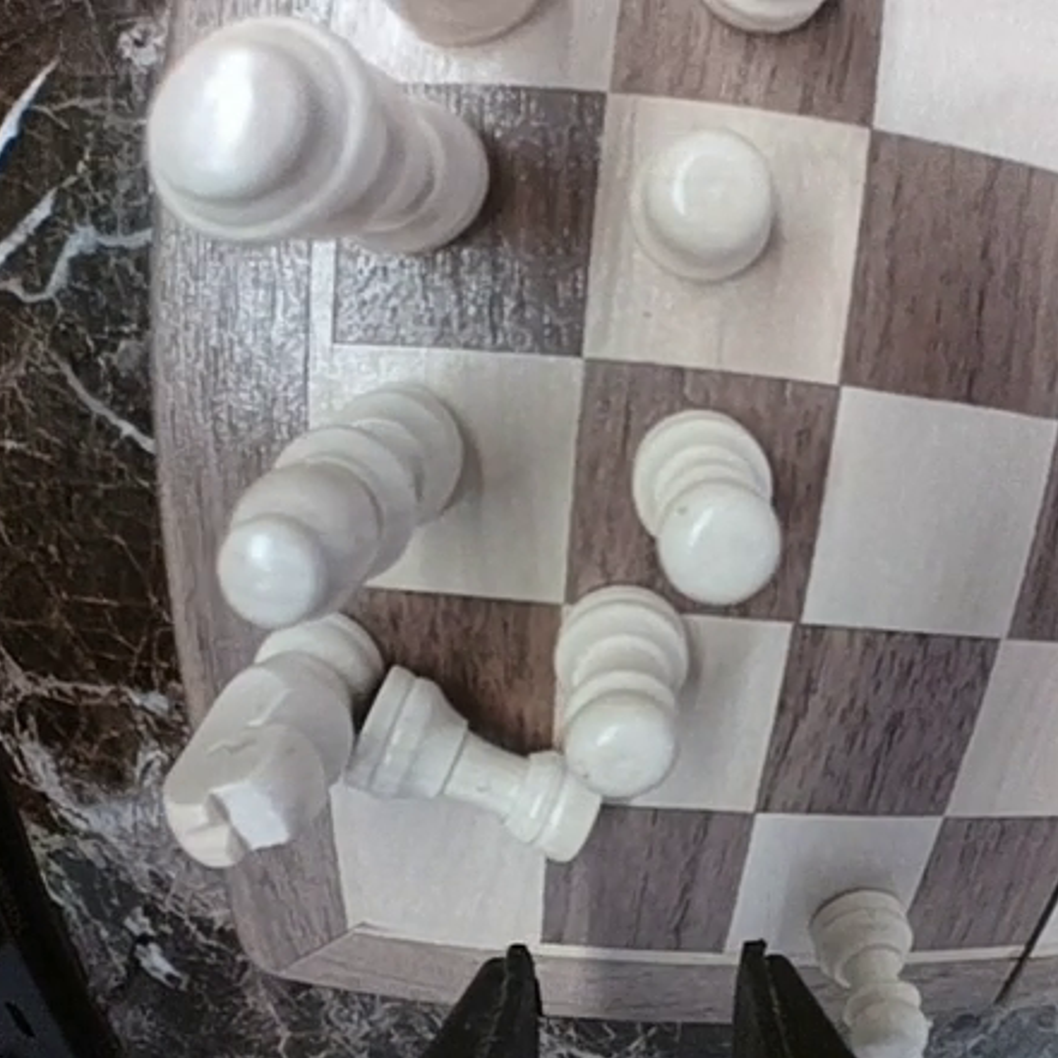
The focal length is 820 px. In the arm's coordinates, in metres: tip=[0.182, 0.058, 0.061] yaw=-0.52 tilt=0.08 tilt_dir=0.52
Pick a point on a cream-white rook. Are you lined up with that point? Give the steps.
Cream-white rook: pixel (418, 752)
Going straight down, the gripper lands at: (629, 858)
Error right in the image ≈ -0.025 m
Error up in the image ≈ 0.028 m
Image right, in the arm's axes = (cos(yaw), sin(yaw)) = (cos(-0.52), sin(-0.52)) = (0.868, -0.497)
Image up, in the arm's axes = (-sin(yaw), cos(yaw)) = (0.497, 0.868)
Move = error right × image right + error up × image up = -0.025 × (0.868, -0.497) + 0.028 × (0.497, 0.868) = (-0.008, 0.037) m
Target = tip + move = (0.182, 0.058) + (-0.008, 0.037) = (0.174, 0.095) m
Distance to move = √((-0.008)² + 0.037²) = 0.038 m
Lined up (within 0.02 m)? 0.038 ≥ 0.02, so no
